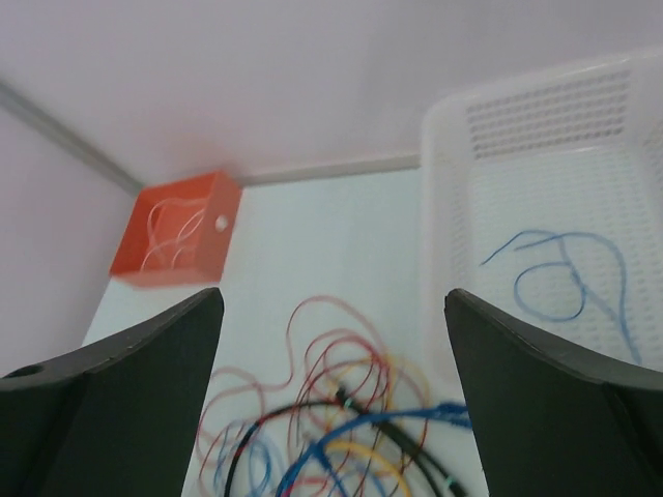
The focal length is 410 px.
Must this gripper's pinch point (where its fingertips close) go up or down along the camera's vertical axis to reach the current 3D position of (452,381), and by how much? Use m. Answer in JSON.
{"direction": "down", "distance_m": 0.094}

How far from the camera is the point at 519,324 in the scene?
104 mm

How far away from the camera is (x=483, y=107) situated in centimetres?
47.6

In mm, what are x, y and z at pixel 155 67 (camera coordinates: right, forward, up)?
(-245, 545, 249)

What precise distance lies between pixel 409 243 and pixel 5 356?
0.676 m

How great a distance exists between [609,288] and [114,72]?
679 millimetres

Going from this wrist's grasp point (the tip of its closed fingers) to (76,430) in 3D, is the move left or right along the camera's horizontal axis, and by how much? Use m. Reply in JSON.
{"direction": "left", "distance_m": 0.042}

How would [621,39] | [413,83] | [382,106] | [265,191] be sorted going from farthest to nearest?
[265,191] > [382,106] > [413,83] > [621,39]

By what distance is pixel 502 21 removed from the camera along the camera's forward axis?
0.402 meters

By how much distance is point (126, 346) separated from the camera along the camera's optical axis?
89 mm

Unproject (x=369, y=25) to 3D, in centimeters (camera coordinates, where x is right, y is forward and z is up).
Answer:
(3.6, 43.3, 24.3)

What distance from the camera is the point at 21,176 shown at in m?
0.678

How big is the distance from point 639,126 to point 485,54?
19.0cm

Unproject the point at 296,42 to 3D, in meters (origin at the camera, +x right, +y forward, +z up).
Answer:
(-0.046, 0.469, 0.243)

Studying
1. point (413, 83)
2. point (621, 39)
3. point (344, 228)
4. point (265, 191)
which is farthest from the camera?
point (265, 191)

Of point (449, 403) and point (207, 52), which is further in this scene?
point (207, 52)

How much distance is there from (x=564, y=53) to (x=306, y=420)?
49.8 cm

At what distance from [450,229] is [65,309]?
0.701 metres

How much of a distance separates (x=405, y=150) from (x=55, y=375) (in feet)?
1.893

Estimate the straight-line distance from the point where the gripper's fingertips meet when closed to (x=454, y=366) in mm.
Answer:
258

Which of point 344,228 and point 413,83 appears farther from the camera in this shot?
point 344,228

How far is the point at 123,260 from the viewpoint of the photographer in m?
0.708

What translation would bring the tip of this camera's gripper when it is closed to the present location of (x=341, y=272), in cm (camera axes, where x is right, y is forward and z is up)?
(0.8, 40.9, -1.3)

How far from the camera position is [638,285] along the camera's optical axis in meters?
0.397

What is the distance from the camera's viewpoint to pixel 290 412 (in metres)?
0.495

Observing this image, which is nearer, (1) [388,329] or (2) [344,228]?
(1) [388,329]

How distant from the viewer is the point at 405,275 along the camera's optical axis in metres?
0.516
